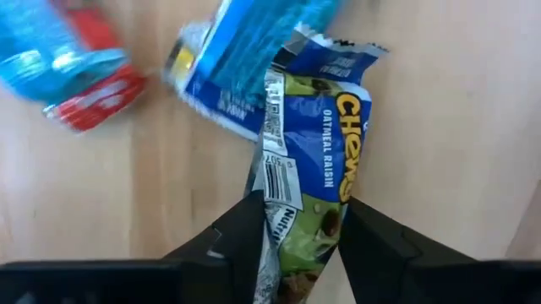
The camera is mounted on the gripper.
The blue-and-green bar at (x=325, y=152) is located 4.0 cm from the end effector's fingertips.
